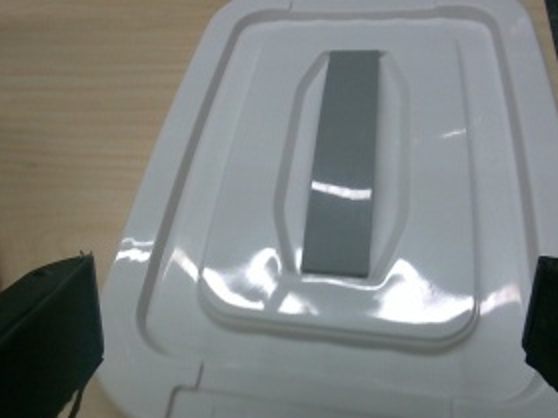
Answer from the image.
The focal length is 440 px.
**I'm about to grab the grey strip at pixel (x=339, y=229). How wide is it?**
about 0.024 m

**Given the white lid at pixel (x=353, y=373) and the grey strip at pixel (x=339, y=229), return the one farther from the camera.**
the grey strip

